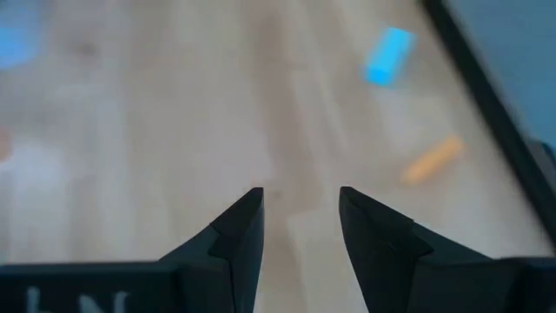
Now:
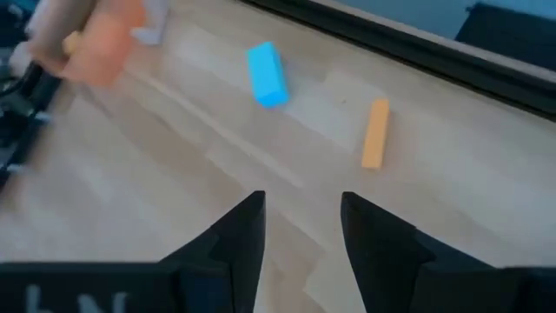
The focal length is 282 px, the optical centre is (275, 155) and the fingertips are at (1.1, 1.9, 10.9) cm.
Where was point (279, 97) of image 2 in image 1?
[381, 78]
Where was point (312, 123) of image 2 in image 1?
[389, 117]
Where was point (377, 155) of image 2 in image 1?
[421, 176]
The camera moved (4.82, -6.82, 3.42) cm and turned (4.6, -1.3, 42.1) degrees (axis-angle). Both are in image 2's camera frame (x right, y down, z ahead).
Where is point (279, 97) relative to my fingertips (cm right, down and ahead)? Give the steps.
Match in image 1: (381, 78)
Lens distortion: small
With the camera's turn undone = (381, 78) rotated by (-4.6, 1.3, -42.1) degrees = (315, 48)
Disparity in y = 48 - 97 = -49 px
Pixels from centre = 48 - 155 = -107 px
Depth = (focal length * move down - pixels from centre * move ahead) / disparity = (282 * (-6.82) - (-107) * 3.42) / (-49) = (-1923.24 - (-365.94)) / (-49) = -1557.3 / (-49) = 31.8 cm
Right of the camera = (x - centre x) * depth / focal length = (279 - 275) * 31.8 / 282 = 0.5 cm
Down from the camera = (y - centre y) * depth / focal length = (97 - 155) * 31.8 / 282 = -6.5 cm
Offset = (right, down, depth) - fingertips = (0.5, -6.5, 31.8) - (1.1, 1.9, 10.9) = (-0.6, -8.4, 20.9) cm
Between the fingers? no
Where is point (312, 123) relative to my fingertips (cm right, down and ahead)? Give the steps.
Match in image 1: (389, 117)
Lens distortion: small
With the camera's turn undone = (389, 117) rotated by (-4.6, 1.3, -42.1) degrees = (347, 70)
Disparity in y = 70 - 123 = -53 px
Pixels from centre = 70 - 155 = -85 px
Depth = (focal length * move down - pixels from centre * move ahead) / disparity = (282 * (-6.82) - (-85) * 3.42) / (-53) = (-1923.24 - (-290.7)) / (-53) = -1632.54 / (-53) = 30.8 cm
Right of the camera = (x - centre x) * depth / focal length = (312 - 275) * 30.8 / 282 = 4.0 cm
Down from the camera = (y - centre y) * depth / focal length = (123 - 155) * 30.8 / 282 = -3.5 cm
Offset = (right, down, depth) - fingertips = (4.0, -3.5, 30.8) - (1.1, 1.9, 10.9) = (2.9, -5.4, 19.9) cm
Between the fingers? no
